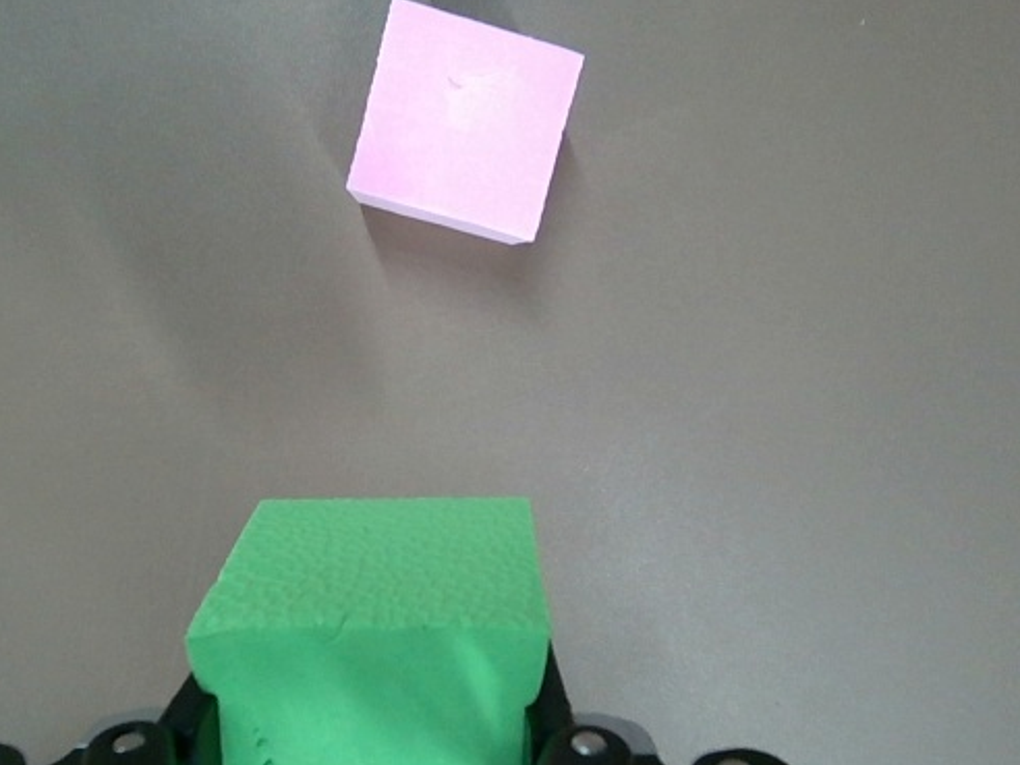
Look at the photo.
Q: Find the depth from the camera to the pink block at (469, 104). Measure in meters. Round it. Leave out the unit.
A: 0.25
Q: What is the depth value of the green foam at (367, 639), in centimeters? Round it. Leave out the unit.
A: 12
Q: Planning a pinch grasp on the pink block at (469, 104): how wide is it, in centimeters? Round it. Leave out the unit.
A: 6
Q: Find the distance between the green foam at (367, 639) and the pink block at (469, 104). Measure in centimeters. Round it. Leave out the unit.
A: 18
